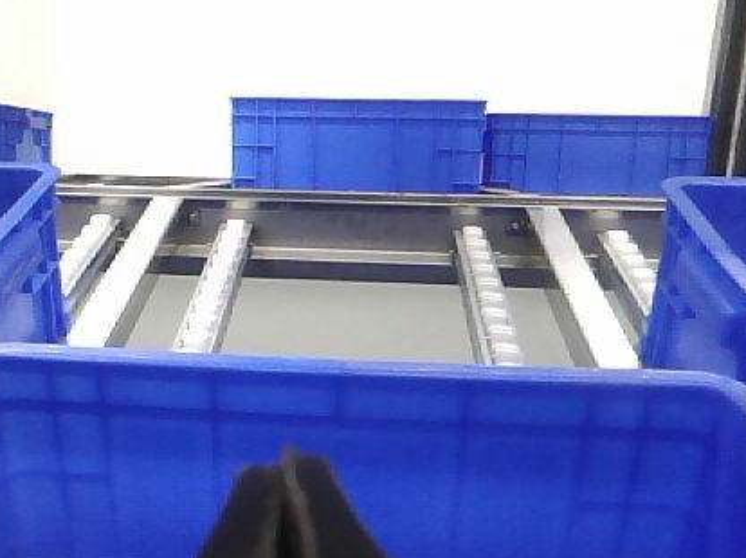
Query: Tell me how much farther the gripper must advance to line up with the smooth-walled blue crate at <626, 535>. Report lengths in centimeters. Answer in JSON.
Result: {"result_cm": 31.2}
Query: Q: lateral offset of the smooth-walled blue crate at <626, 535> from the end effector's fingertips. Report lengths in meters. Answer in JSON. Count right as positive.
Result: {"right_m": 0.197}
